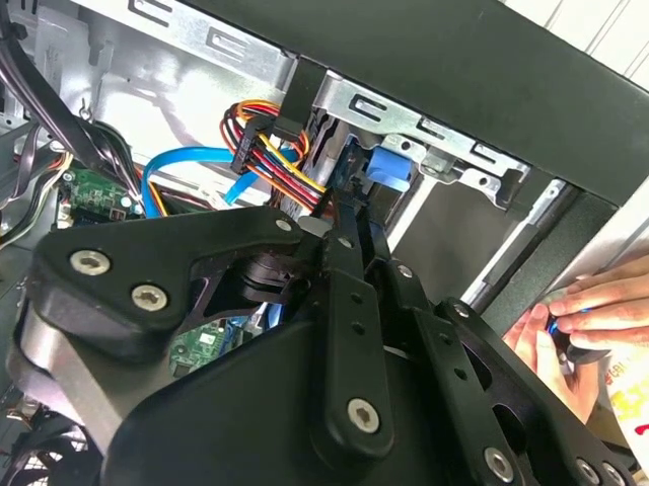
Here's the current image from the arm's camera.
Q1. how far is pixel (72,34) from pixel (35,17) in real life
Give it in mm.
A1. 17

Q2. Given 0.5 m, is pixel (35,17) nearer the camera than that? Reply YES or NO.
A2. YES

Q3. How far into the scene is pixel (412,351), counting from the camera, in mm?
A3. 94

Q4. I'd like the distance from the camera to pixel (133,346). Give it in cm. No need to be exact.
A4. 7

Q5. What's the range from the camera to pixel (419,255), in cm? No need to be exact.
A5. 27

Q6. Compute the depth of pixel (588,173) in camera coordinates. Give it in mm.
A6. 141

